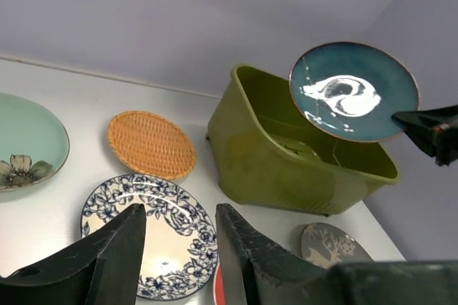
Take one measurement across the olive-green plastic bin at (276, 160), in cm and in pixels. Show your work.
Real size ≈ 34.9 cm
Edge pixels: (215, 110), (352, 204)
Size in pixels = sqrt((352 - 215)^2 + (204 - 110)^2) = 166 px
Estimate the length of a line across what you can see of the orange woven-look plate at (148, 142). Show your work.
Real size ≈ 17.2 cm
Edge pixels: (108, 134), (196, 154)
Size in pixels = sqrt((196 - 108)^2 + (154 - 134)^2) = 90 px
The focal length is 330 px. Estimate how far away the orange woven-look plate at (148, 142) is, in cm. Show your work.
Depth = focal length * real size / size in pixels = 330 * 17.2 / 90 = 63.1 cm
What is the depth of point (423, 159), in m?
0.780
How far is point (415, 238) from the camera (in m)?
0.792
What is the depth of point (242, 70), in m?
0.684
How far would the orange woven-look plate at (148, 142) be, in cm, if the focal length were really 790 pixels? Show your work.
Depth = focal length * real size / size in pixels = 790 * 17.2 / 90 = 151.0 cm
